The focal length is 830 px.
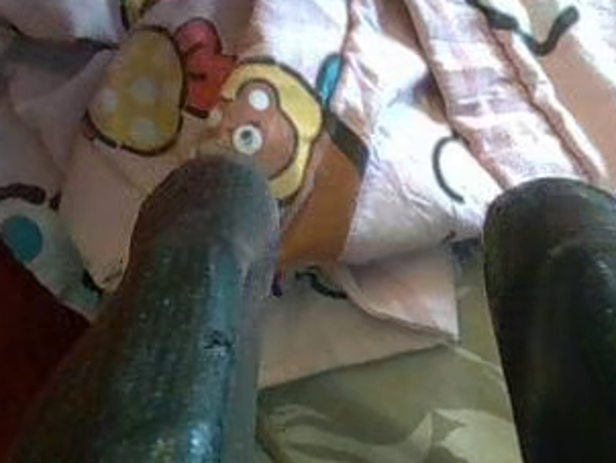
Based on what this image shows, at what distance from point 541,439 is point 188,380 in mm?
38

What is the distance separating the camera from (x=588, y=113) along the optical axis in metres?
0.458

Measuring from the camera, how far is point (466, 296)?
44.6 centimetres

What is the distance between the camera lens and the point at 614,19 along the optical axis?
0.520 meters

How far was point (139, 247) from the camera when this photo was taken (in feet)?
0.275

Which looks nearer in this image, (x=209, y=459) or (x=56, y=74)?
(x=209, y=459)

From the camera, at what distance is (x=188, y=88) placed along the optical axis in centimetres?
40.3

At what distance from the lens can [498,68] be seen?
45.6cm

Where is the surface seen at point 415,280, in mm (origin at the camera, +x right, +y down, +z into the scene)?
(54, 24, 426)

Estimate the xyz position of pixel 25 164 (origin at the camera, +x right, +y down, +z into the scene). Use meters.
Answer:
(-0.152, -0.036, 0.447)

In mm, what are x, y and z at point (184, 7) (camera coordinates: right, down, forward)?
(-64, -115, 422)

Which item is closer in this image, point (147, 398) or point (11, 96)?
point (147, 398)

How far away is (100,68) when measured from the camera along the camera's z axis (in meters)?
0.445

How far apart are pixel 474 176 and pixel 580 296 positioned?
356mm

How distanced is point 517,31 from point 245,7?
0.158m

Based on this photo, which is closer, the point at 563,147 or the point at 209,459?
the point at 209,459

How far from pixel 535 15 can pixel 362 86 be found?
0.149 metres

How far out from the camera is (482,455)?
43.2 centimetres

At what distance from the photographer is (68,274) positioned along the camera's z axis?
46.2cm

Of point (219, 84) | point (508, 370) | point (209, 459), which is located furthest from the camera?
point (219, 84)

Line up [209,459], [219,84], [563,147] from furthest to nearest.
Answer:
[563,147] → [219,84] → [209,459]

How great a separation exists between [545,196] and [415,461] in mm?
383

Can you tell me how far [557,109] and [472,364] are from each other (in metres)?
0.147
